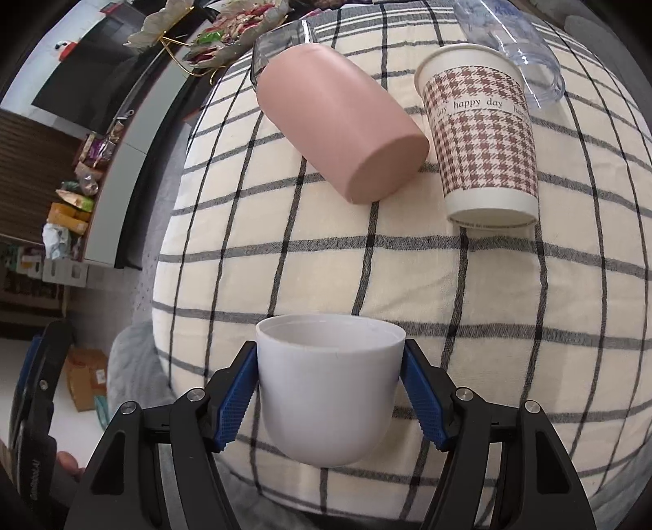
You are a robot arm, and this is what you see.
**Question:** depth from camera for the point at x=492, y=224
(in centimeters) Answer in JSON.
**Answer:** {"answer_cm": 11.1}

**Question:** How much more distant from the viewpoint is the point at x=380, y=230 than the point at x=314, y=85 in centimeters? Answer in JSON.
**Answer:** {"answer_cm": 4.2}

**Question:** Guess how far the point at x=248, y=129 is from the lens. (in centimeters) Answer in JSON.
**Answer:** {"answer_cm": 20.9}

**Question:** Can you tell how far the point at x=408, y=271 is from the camera in centimeters? Answer in JSON.
**Answer:** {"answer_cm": 14.2}

